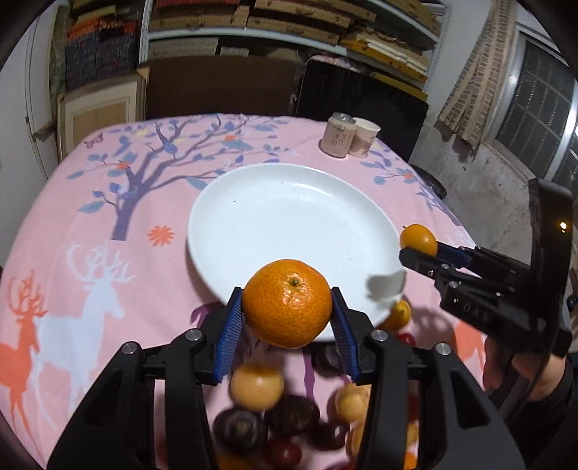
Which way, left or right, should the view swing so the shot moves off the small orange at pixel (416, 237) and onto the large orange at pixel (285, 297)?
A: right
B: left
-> B
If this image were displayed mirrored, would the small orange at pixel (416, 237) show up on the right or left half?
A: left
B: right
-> A
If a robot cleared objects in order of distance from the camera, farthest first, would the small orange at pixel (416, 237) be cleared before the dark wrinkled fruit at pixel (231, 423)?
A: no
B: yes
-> B
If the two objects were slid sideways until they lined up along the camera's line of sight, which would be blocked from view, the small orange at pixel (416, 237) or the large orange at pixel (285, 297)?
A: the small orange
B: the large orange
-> A
